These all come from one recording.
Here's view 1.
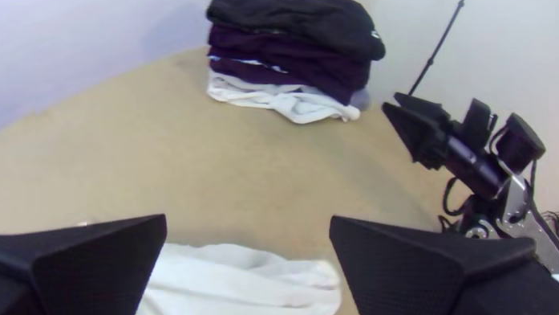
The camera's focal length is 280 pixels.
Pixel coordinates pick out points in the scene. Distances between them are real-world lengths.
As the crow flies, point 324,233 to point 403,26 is 65.4 inches.
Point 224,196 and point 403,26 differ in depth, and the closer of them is point 224,196.
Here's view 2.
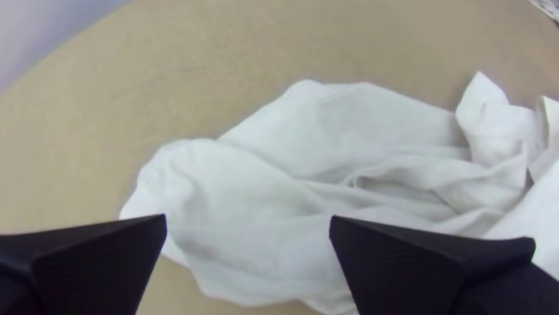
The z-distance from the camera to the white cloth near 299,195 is 6.5 inches.
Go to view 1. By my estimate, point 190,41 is 28.3 inches from the camera.
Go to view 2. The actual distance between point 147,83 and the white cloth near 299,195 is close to 6.6 inches.
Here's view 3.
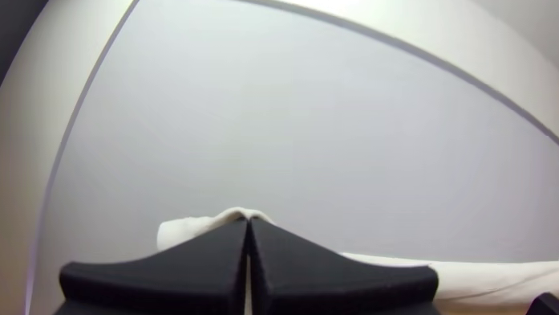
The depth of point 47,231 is 22.7 inches.
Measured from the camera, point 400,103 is 27.2 inches away.
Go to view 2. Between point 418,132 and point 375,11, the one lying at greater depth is point 375,11.
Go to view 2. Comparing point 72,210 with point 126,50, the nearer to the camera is point 72,210.
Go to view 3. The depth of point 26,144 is 26.5 inches.
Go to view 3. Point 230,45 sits 27.6 inches from the camera.
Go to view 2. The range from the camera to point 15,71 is 12.5 inches.
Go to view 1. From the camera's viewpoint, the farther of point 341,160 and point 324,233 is point 341,160.
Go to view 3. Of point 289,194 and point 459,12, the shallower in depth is point 289,194.
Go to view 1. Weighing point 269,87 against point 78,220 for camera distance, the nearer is point 78,220.
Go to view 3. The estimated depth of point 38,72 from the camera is 28.0 inches.
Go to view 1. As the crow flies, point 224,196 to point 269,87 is 9.0 inches.
